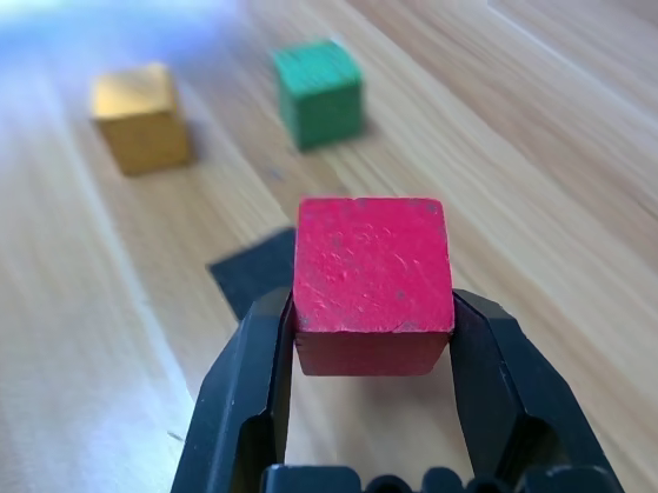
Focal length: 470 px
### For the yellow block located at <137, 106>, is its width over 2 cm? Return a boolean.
true

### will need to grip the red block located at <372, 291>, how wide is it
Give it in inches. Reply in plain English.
In reality, the red block located at <372, 291> is 1.6 in wide.

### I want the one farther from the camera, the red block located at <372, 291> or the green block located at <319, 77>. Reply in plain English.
Of the pair the red block located at <372, 291> and the green block located at <319, 77>, the one farther out is the green block.

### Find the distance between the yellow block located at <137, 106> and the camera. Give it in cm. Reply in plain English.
The yellow block located at <137, 106> lies at roughly 23.0 cm from the camera.

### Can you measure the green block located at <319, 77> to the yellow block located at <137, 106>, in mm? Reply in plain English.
The Euclidean distance from the green block located at <319, 77> to the yellow block located at <137, 106> measures 95 mm.

